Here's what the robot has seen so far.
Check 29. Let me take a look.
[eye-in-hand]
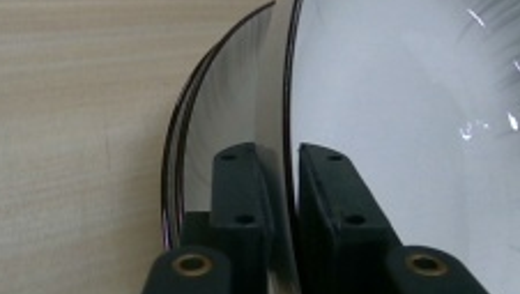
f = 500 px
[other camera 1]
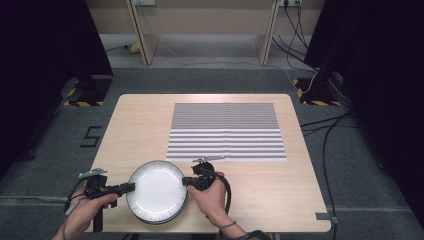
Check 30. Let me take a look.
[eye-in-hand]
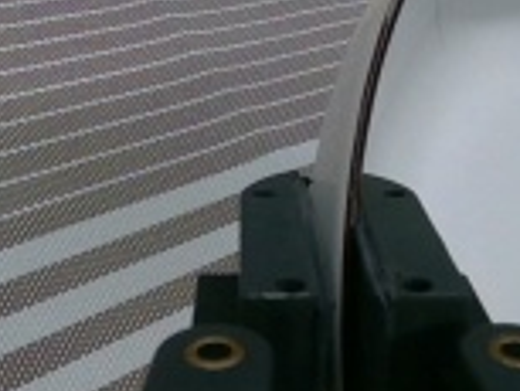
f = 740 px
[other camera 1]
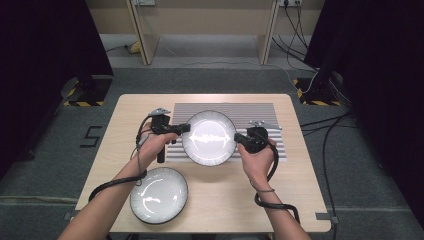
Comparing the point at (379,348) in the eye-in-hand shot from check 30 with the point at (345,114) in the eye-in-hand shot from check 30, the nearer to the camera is the point at (379,348) in the eye-in-hand shot from check 30.
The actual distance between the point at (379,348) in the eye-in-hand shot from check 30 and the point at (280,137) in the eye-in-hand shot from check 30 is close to 0.26 m.
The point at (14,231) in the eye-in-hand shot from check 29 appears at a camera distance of 0.14 m.
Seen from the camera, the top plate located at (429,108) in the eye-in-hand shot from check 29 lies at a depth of 0.19 m.
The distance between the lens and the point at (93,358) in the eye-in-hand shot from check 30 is 0.23 m.
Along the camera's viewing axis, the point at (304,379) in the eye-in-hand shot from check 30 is 0.08 m out.
